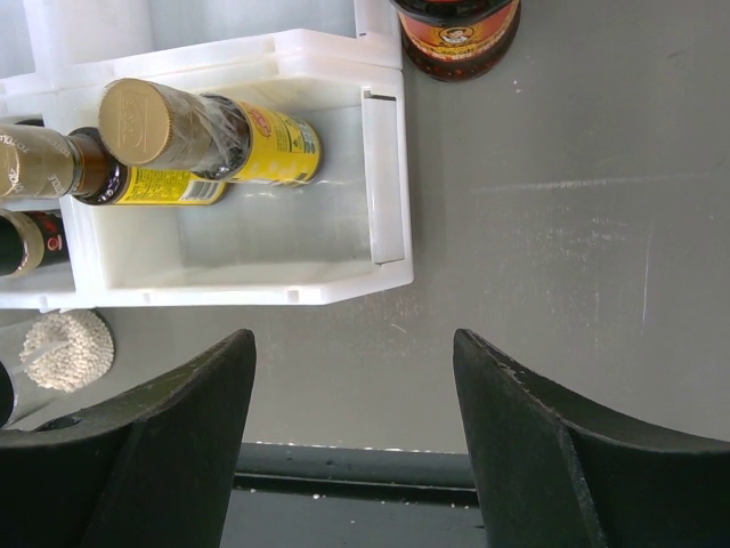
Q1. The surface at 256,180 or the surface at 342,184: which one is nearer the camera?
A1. Should be the surface at 256,180.

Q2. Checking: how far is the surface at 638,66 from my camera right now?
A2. The camera is 25 centimeters from the surface at 638,66.

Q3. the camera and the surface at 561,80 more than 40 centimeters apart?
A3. no

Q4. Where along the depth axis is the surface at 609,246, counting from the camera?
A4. It's about 27 centimeters away.

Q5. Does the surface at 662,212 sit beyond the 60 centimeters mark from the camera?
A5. no

